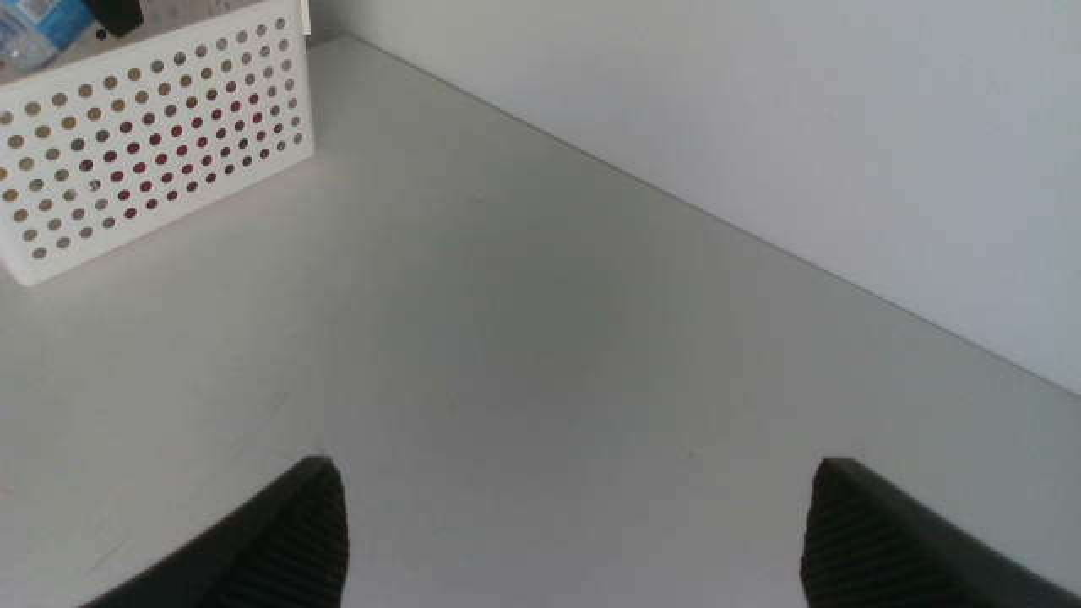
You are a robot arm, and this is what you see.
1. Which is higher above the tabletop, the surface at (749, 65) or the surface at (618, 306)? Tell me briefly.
The surface at (749, 65) is higher.
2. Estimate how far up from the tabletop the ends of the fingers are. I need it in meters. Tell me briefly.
The tips are 0.264 m up.
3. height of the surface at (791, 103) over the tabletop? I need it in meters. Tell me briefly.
Its height is 0.124 m.
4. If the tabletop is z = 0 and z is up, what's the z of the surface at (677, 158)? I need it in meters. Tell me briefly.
It's 0.046 m up.
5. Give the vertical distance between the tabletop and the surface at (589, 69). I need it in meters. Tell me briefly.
Its height is 0.091 m.
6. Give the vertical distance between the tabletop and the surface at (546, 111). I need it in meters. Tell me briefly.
Its height is 0.036 m.
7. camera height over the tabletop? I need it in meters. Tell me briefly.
The camera is at 0.368 m.
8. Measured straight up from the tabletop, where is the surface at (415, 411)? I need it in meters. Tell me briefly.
It's 0.000 m up.
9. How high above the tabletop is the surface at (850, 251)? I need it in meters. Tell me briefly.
It's 0.032 m up.
